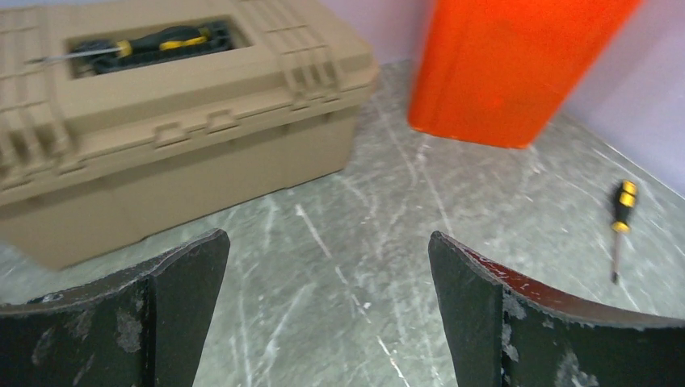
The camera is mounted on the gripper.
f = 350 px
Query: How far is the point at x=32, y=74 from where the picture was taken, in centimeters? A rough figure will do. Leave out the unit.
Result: 30
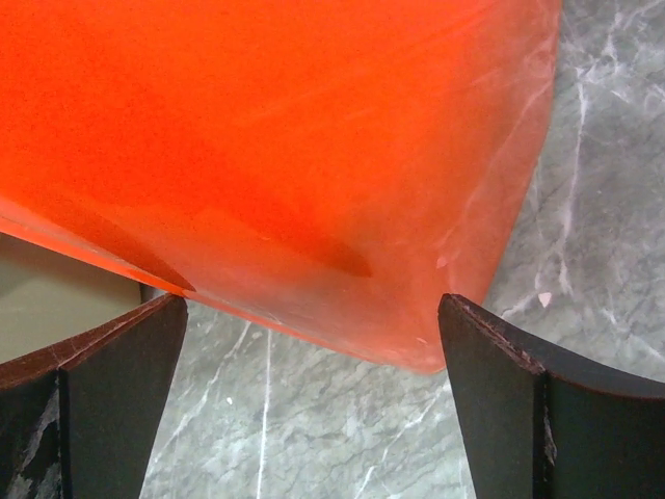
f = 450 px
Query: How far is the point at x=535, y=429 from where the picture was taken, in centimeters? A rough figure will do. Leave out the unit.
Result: 8
